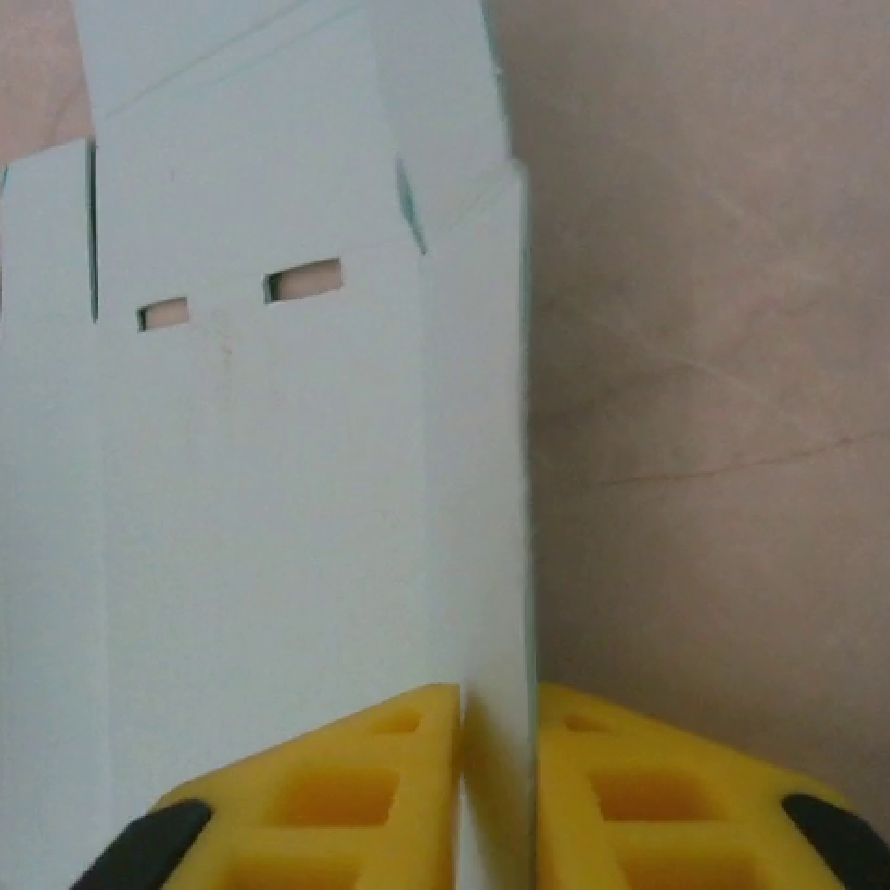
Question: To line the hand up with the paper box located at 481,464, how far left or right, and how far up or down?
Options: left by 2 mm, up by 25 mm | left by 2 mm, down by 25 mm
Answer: left by 2 mm, up by 25 mm

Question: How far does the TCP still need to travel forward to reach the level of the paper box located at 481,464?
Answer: 23 mm

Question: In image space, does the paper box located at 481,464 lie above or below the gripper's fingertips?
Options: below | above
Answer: above

